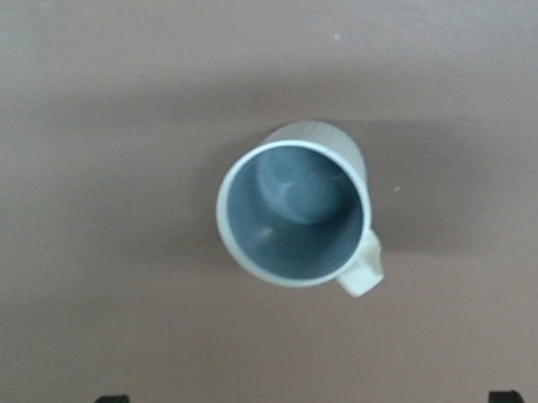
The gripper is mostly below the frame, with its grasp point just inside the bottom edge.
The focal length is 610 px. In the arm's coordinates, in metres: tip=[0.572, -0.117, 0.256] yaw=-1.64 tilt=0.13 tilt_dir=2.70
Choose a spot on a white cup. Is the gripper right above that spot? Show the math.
White cup: at (294, 211)
Spot straight below the gripper: (351, 181)
Offset right in the image ≈ -0.040 m
Offset up in the image ≈ -0.022 m
Image right, in the arm's axes = (cos(yaw), sin(yaw)) = (cos(-1.64), sin(-1.64)) = (-0.069, -0.998)
Image up, in the arm's axes = (-sin(yaw), cos(yaw)) = (0.998, -0.069)
Move = offset right × image right + offset up × image up = -0.040 × (-0.069, -0.998) + (-0.022) × (0.998, -0.069) = (-0.019, 0.041) m
Goal = tip + move = (0.572, -0.117) + (-0.019, 0.041) = (0.553, -0.076) m
Distance to move = √((-0.019)² + 0.041²) = 0.045 m
Lined up (within 0.02 m)? 0.045 ≥ 0.02, so no
